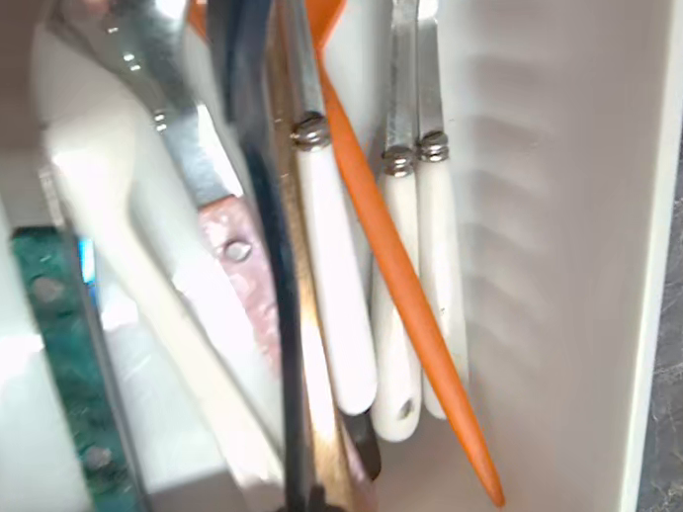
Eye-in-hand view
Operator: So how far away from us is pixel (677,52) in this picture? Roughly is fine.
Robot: 13 centimetres.
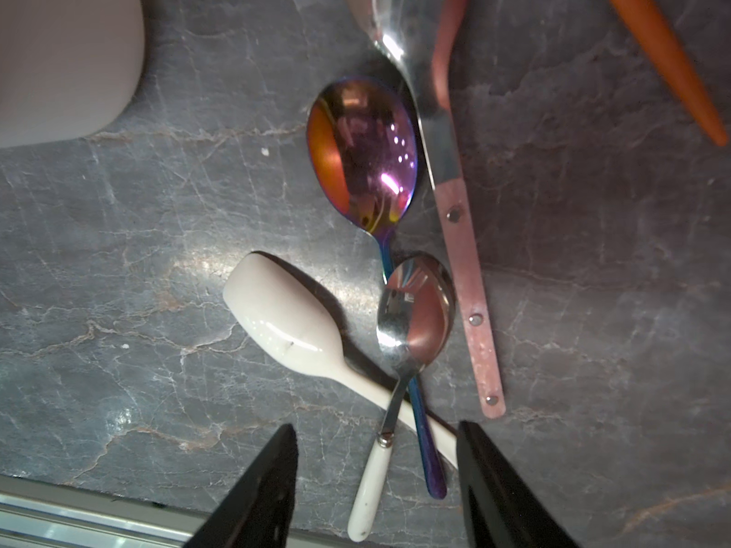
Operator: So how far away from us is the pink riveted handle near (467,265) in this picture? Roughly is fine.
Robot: 13 centimetres.
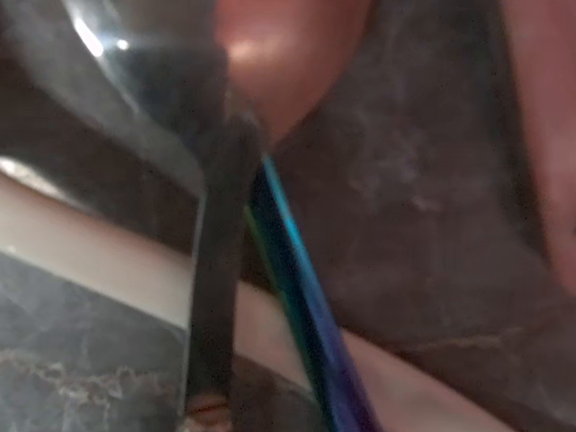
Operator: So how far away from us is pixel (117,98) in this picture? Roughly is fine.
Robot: 7 centimetres.
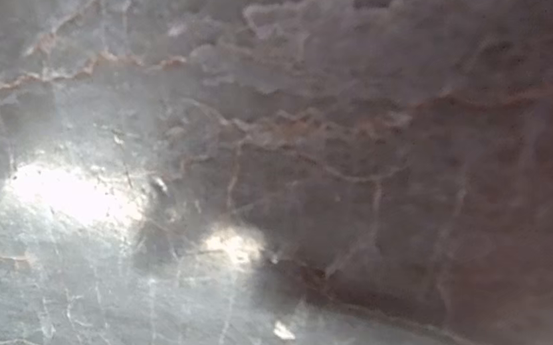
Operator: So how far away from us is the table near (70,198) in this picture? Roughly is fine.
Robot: 11 centimetres.
